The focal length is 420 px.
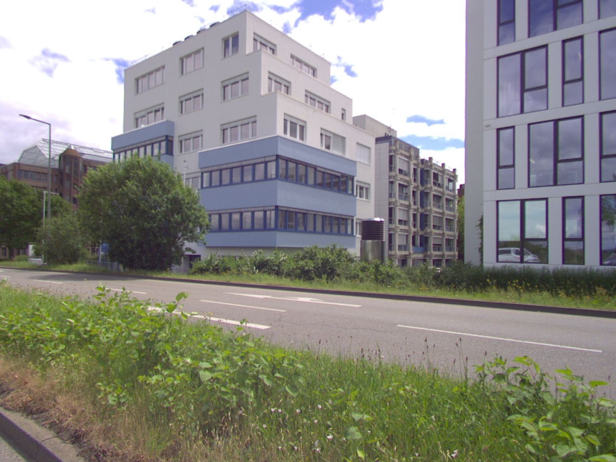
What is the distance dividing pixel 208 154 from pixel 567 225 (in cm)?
2595

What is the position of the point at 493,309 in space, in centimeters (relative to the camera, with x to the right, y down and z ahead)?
(413, 172, 988)

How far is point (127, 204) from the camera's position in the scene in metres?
20.2

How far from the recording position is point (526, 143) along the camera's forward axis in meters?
21.1

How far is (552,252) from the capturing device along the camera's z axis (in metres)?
20.2

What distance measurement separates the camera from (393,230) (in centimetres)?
5920

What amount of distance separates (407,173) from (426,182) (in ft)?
28.2

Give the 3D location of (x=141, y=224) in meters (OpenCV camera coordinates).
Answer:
(-7.92, -0.29, 19.56)

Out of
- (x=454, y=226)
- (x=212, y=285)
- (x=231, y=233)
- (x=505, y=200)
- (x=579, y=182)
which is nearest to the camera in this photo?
(x=212, y=285)

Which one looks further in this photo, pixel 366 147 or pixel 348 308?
pixel 366 147

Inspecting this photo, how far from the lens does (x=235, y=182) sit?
39.5 metres

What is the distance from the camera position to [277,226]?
101 feet

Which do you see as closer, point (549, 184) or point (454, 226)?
point (549, 184)

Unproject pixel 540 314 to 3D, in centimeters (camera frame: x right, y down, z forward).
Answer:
(475, 167, 911)

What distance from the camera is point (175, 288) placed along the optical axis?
14.8m

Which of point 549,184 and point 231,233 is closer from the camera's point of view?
point 549,184

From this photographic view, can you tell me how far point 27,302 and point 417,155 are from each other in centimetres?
7391

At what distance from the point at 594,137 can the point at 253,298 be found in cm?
1687

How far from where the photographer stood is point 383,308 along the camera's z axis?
10.1m

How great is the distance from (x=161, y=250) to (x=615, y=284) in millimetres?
19965

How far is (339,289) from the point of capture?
1307 centimetres

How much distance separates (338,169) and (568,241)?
20.6 m

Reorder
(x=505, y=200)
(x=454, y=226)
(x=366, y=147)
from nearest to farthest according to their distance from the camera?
(x=505, y=200), (x=366, y=147), (x=454, y=226)
